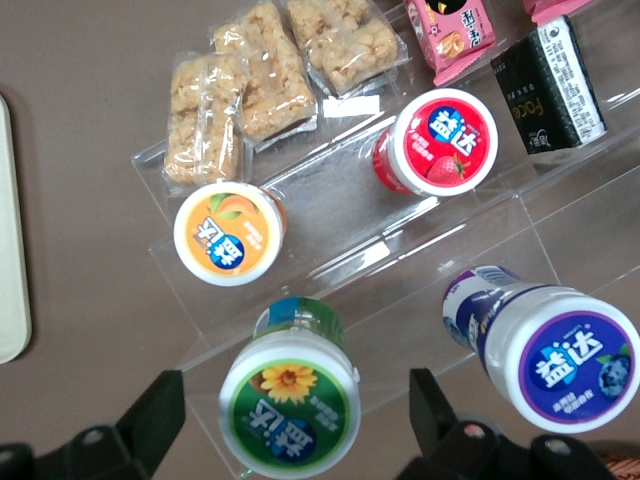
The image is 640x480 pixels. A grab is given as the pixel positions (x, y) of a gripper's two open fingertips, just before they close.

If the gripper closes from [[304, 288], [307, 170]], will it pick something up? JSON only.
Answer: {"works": false, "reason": "slips"}

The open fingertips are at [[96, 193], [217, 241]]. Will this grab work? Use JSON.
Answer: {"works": false, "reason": "finger_hits_object"}

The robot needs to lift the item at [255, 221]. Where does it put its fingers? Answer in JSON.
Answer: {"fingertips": [[218, 168], [260, 292]]}

